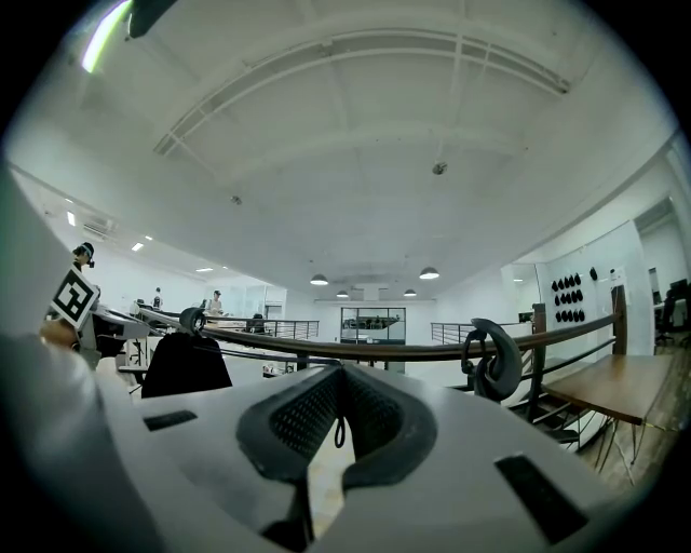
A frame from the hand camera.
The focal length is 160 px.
Looking through the camera, the surface at (311, 213) is about 3.29 m away.
The actual distance between the surface at (280, 267) and the surface at (424, 341) is close to 6.41 m.
From the viewpoint of this photo, the surface at (252, 265) is 3.66 m away.
From the lens, the surface at (275, 270) is about 4.46 m away.
From the lens, the surface at (336, 286) is about 6.84 m away.
Straight-line distance, the surface at (336, 286) to the surface at (311, 213): 3.93 m.
Depth-wise, of the surface at (280, 267) and the surface at (378, 156), the nearer is the surface at (378, 156).
From where the picture was taken, the surface at (424, 341) is about 6.43 m away.
